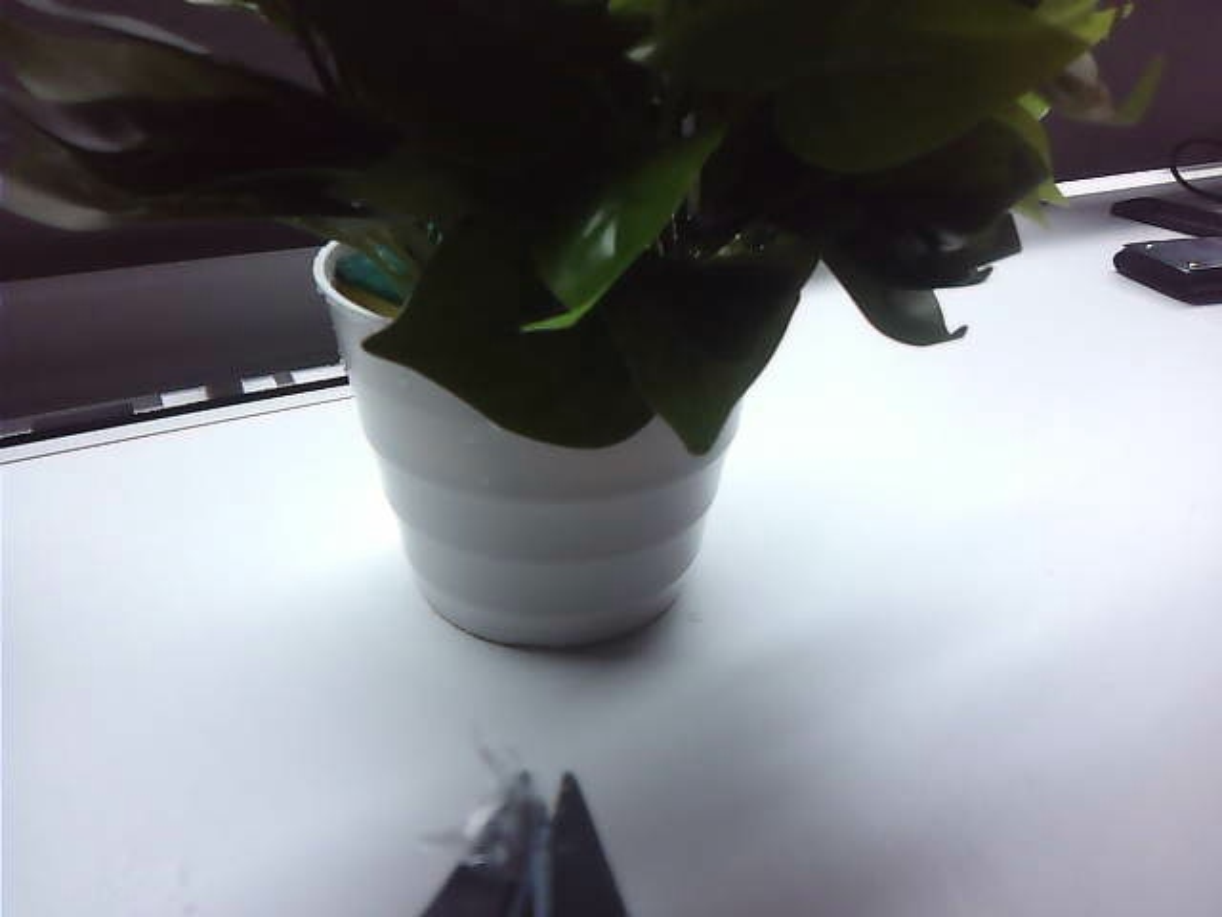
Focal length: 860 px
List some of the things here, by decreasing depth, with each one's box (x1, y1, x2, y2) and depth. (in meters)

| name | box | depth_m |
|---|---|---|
| black electronic device | [1113, 237, 1222, 306] | 0.693 |
| potted green plant | [0, 0, 1153, 644] | 0.162 |

